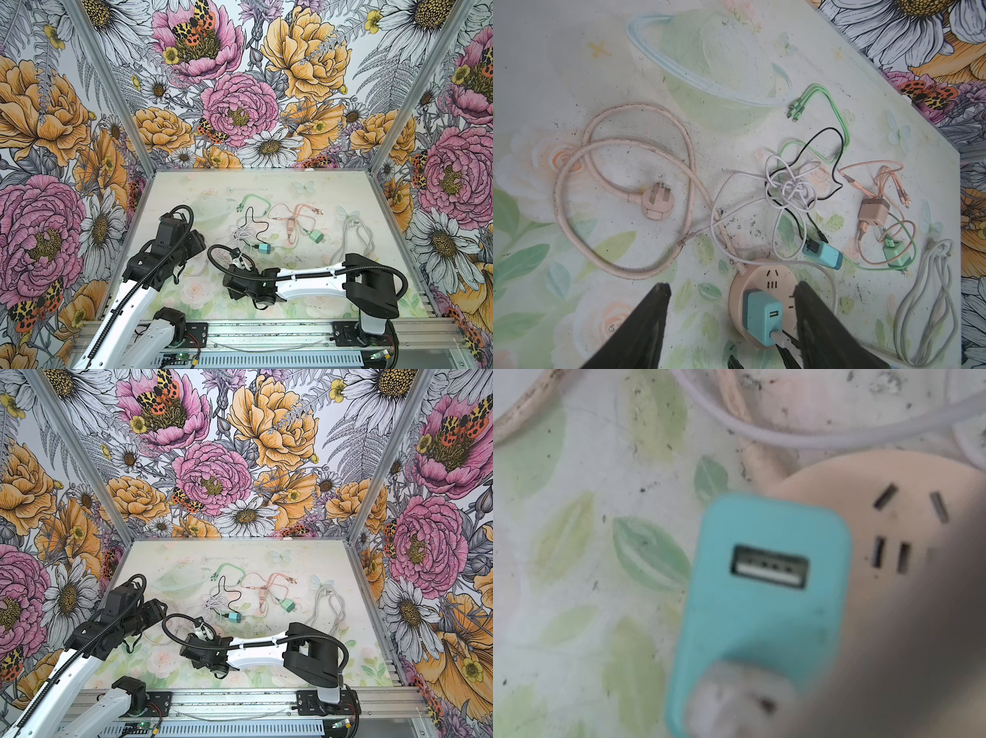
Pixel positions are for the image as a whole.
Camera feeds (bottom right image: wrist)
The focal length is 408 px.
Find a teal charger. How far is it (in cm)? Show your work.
Pixel: (770, 616)
Edge pixels: (683, 614), (836, 646)
Size in pixels = √((836 − 683)² + (646 − 614)²) = 156 px
True size ≈ 2.5 cm
Distance from the camera = focal length × true size / size in pixels = 408 × 2.5 / 156 = 6.5 cm
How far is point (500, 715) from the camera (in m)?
0.148
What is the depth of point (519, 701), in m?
0.148
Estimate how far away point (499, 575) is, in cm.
15.7
